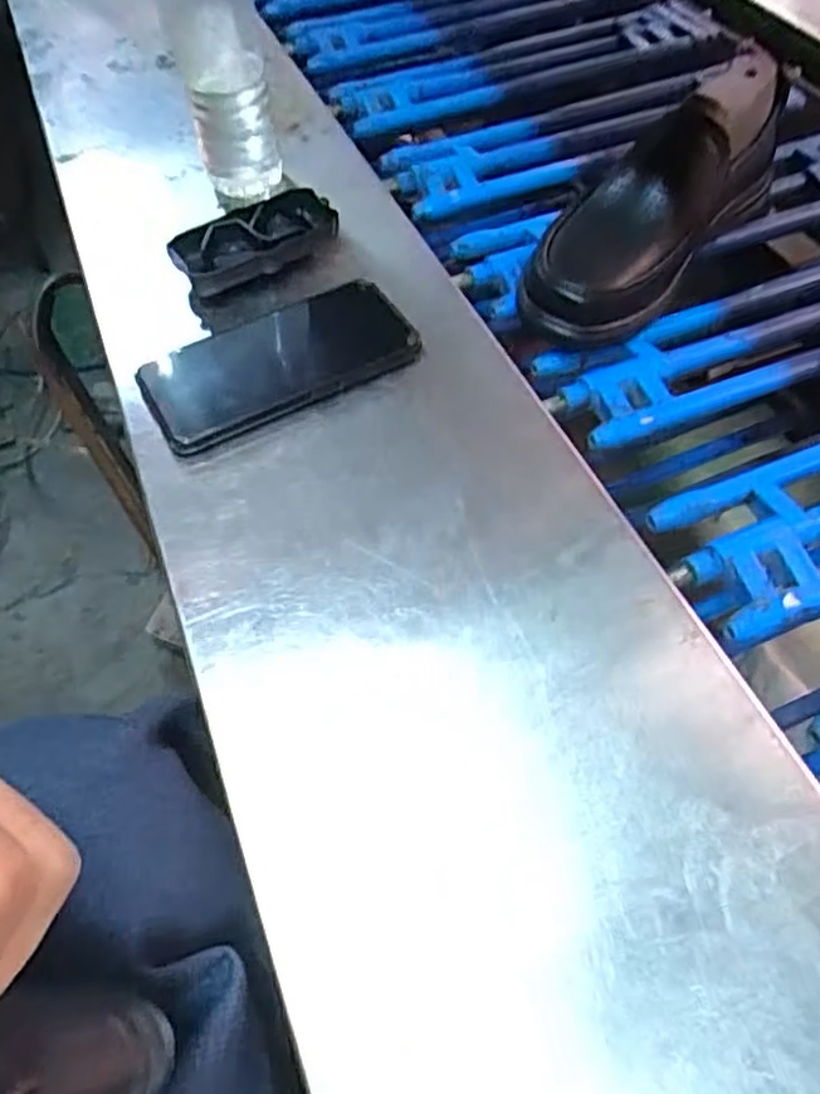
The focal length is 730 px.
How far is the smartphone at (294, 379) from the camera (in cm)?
44.5
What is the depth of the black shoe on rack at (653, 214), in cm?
51.5
